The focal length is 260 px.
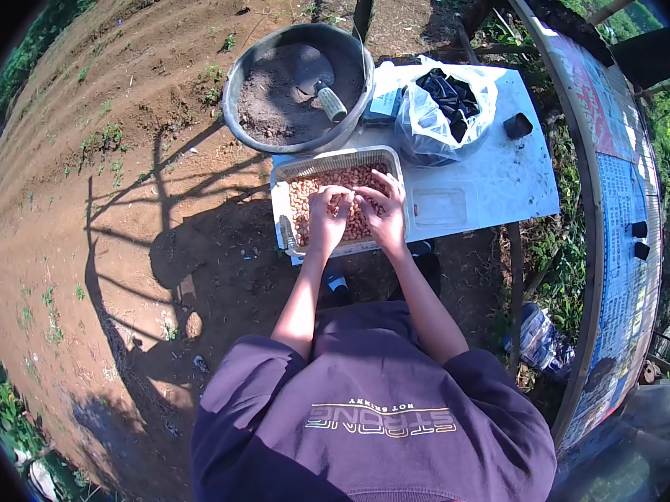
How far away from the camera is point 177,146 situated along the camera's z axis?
4.013ft

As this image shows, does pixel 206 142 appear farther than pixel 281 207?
Yes

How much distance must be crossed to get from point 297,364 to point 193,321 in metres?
1.08

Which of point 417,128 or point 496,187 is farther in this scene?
point 496,187

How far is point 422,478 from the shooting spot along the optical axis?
0.476ft

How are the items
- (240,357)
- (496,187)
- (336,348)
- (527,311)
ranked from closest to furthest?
(240,357) → (336,348) → (496,187) → (527,311)

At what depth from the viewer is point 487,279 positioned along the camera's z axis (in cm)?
121.3

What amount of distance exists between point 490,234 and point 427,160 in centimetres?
94.1

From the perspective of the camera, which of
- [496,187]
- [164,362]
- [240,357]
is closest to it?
[240,357]

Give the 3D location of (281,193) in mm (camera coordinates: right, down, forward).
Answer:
(-124, -132, 577)

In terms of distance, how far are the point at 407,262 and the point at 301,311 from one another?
0.20 metres

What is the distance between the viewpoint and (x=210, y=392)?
0.25 m

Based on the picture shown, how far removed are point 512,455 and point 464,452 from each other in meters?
0.06

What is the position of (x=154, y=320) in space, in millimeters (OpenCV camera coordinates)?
(-1052, 392, 1183)

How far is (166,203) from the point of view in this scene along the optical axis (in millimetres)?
1113

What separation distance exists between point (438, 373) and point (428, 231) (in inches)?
15.48

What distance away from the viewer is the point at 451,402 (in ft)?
0.76

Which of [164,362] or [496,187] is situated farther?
[164,362]

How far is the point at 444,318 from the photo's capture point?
39.3 cm

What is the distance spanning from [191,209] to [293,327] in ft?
3.46

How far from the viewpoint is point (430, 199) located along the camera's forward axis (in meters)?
0.59

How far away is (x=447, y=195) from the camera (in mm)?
589

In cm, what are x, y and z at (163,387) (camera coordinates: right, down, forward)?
(-112.2, 86.1, 121.7)
